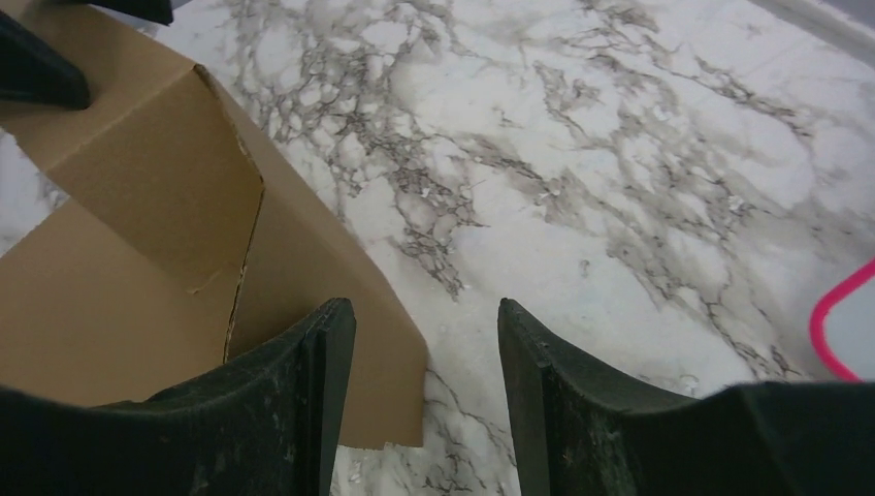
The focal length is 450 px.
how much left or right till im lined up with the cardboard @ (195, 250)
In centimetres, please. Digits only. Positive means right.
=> -10.0
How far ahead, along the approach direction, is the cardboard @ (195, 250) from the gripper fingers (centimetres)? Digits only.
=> 4.2
